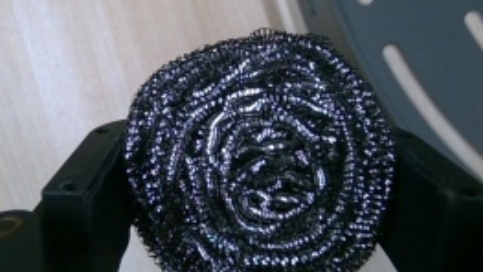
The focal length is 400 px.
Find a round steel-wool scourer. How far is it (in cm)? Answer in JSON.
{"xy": [259, 146], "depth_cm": 6.3}
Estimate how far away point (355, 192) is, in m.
0.065
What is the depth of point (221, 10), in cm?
18.7
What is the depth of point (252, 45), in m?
0.068
